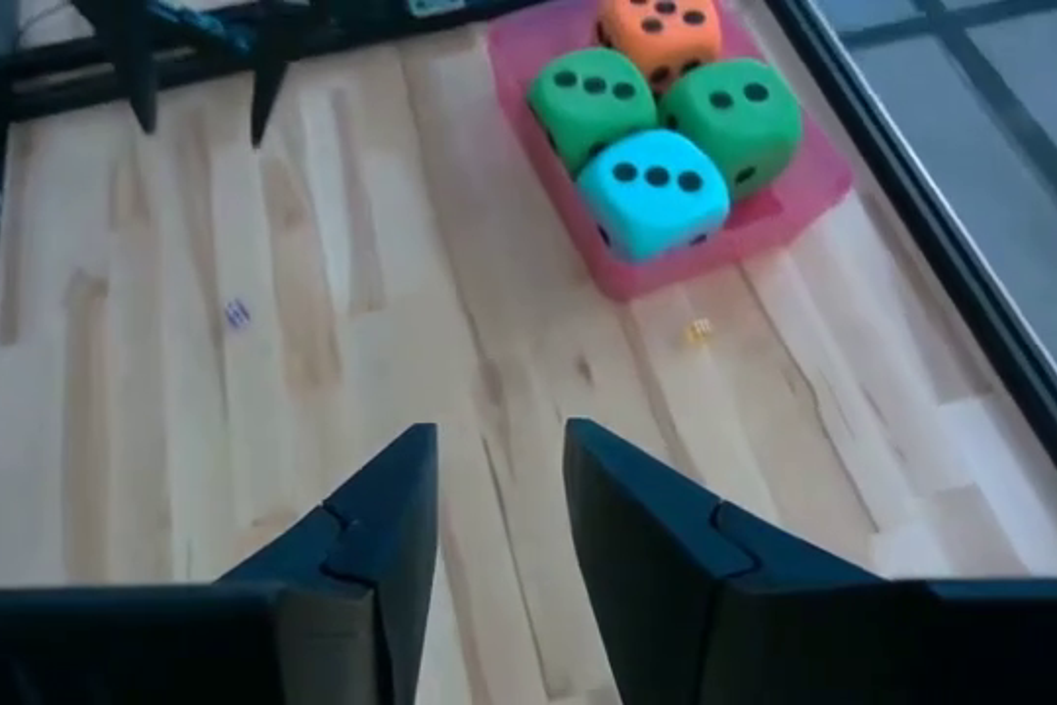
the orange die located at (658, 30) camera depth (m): 0.481
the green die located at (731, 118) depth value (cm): 44.2
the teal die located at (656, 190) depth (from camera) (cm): 42.3
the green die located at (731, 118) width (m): 0.098
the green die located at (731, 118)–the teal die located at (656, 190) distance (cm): 8.3
